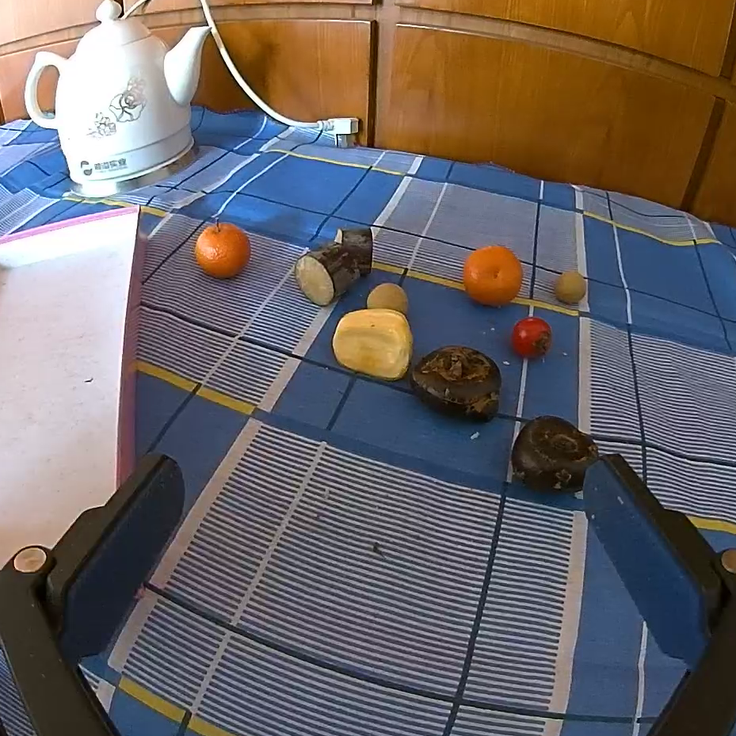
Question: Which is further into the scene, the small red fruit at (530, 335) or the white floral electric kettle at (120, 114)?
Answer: the white floral electric kettle

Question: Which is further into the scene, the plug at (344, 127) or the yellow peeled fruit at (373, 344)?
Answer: the plug

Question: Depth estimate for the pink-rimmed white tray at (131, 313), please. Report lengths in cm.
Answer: 27.1 centimeters

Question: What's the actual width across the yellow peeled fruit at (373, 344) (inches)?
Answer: 1.9 inches

